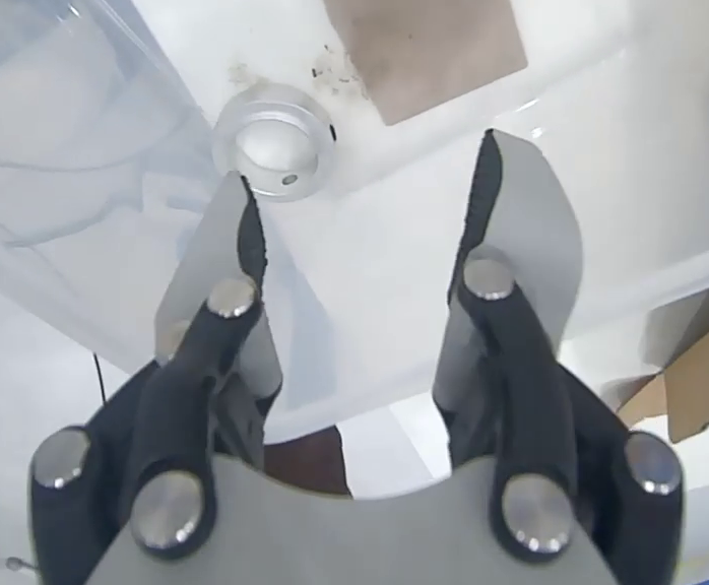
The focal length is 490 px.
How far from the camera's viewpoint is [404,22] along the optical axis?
0.162 meters

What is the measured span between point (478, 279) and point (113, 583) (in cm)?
6.7

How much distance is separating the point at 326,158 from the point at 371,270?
0.078 m

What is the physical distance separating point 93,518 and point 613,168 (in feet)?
0.755

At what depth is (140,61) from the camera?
0.169 m

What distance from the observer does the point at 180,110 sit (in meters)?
0.185

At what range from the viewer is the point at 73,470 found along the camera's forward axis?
72 mm

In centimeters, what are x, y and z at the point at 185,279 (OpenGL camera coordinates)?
(-3.4, 0.2, -9.9)

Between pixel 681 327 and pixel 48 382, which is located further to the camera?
pixel 48 382

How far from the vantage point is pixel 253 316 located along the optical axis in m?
0.089

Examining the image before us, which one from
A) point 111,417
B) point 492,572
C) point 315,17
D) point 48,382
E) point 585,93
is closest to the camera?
point 492,572

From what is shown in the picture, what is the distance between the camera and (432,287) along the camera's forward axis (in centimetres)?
27.3

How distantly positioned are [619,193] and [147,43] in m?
0.219

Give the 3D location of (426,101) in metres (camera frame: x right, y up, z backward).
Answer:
(0.029, 0.076, -0.187)

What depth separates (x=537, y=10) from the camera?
6.29 inches

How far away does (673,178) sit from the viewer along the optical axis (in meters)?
0.221

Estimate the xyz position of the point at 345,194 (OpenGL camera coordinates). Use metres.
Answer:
(-0.004, 0.044, -0.222)

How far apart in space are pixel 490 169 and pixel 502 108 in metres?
0.100

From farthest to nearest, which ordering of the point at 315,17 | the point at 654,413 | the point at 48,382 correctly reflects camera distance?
the point at 48,382, the point at 654,413, the point at 315,17

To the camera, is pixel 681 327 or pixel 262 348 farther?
pixel 681 327

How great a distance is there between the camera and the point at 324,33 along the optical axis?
0.164 m

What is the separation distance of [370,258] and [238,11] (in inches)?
5.33

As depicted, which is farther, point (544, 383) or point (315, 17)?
point (315, 17)
